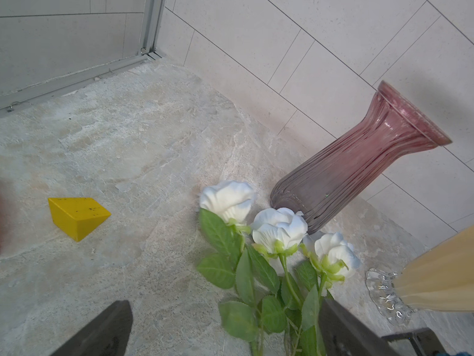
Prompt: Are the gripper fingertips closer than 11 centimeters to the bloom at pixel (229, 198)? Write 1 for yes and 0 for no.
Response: 0

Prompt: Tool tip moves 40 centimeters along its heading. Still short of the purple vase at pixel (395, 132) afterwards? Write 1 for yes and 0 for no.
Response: 0

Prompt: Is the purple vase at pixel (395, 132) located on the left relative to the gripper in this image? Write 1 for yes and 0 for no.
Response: 0

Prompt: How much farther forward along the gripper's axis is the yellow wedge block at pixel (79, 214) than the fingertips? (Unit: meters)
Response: around 0.085 meters

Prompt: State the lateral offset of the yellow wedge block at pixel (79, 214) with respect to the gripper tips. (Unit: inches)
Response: 5.0 inches left

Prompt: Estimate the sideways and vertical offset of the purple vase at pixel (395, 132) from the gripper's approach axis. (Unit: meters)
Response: 0.192 meters right; 0.038 meters up

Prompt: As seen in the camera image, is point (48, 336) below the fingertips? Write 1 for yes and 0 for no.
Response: 1

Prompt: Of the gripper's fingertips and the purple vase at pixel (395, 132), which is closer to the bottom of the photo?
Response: the gripper's fingertips

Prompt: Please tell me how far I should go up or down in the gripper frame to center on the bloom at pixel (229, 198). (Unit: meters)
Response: 0.027 meters down

